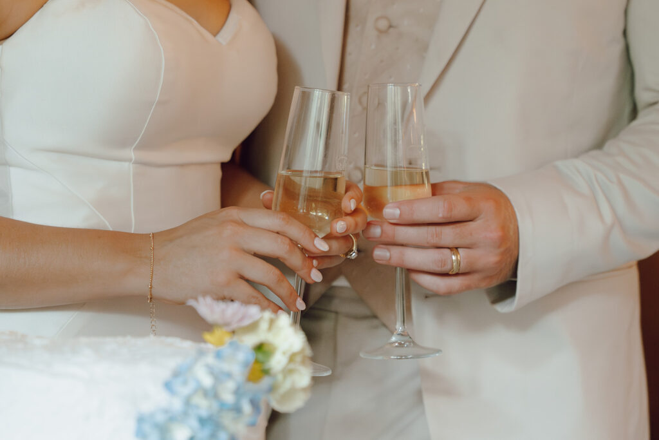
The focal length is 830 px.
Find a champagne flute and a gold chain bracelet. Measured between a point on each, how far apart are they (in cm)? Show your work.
Champagne flute: at (313, 166), depth ~ 62.6 cm
Gold chain bracelet: at (151, 292), depth ~ 64.2 cm
Offset across the image ~ 15.8 cm
Depth offset = 64.2 - 62.6 = 1.6 cm
Total distance = sqrt(offset across the image**2 + depth offset**2) = sqrt(15.8**2 + 1.6**2) = 15.9 cm
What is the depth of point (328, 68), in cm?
83.0
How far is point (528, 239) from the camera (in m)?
0.721
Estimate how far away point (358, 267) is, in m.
0.835
